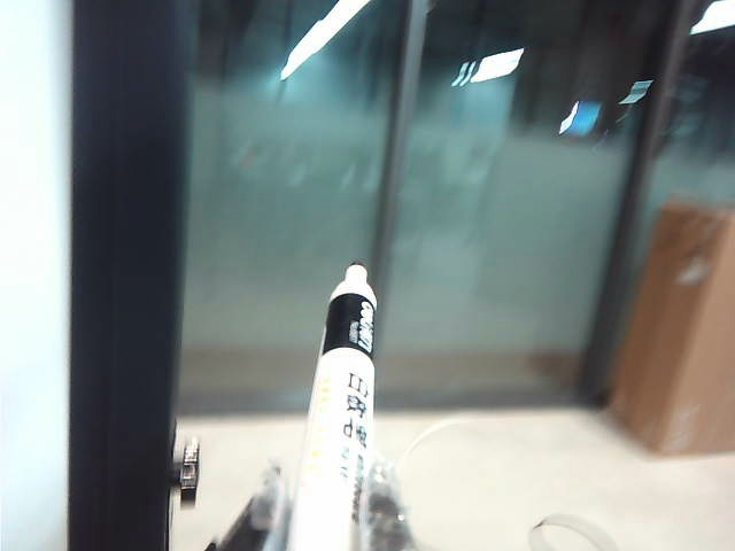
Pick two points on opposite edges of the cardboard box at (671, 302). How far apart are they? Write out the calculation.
True size ≈ 76.2 cm
Opposite edges: (671, 202), (671, 455)
Size in the image = 455 - 202 = 253 px
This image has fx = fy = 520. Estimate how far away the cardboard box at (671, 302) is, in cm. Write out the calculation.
Depth = focal length * true size / size in the image = 520 * 76.2 / 253 = 156.6 cm
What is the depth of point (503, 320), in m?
1.853
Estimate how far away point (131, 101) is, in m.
0.154
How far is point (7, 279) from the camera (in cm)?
16.8
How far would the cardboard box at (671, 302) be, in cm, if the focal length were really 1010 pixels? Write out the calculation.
Depth = focal length * true size / size in the image = 1010 * 76.2 / 253 = 304.2 cm
